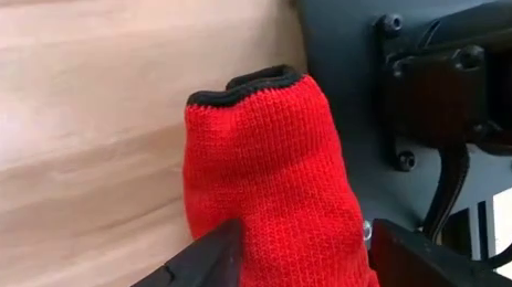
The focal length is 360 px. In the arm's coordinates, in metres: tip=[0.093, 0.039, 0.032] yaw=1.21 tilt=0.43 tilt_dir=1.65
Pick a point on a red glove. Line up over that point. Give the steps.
Red glove: at (283, 203)
Going straight down, the gripper lands at: (313, 230)
Error right in the picture ≈ -0.009 m
Error up in the picture ≈ 0.009 m
Picture right, in the arm's axes = (cos(yaw), sin(yaw)) = (cos(1.21), sin(1.21)) = (0.353, 0.936)
Picture up, in the arm's axes = (-sin(yaw), cos(yaw)) = (-0.936, 0.353)
Move = error right * picture right + error up * picture up = -0.009 * (0.353, 0.936) + 0.009 * (-0.936, 0.353) = (-0.012, -0.005) m
Goal = tip + move = (0.093, 0.039) + (-0.012, -0.005) = (0.081, 0.034) m
Distance to move = sqrt((-0.012)^2 + (-0.005)^2) = 0.013 m
Already lined up (within 0.02 m)? 0.013 < 0.02, so yes
